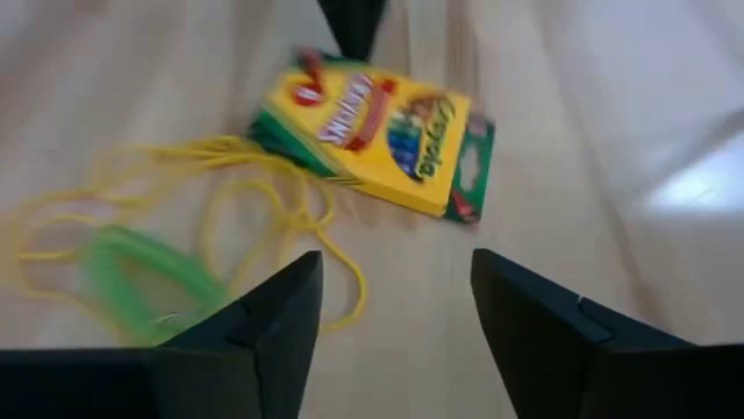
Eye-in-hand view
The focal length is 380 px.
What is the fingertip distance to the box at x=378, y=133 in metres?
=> 0.095 metres
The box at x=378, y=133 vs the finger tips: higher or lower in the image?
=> higher
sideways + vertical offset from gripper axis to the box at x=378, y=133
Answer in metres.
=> 0.007 metres to the left / 0.025 metres up
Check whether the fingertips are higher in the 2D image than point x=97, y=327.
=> yes
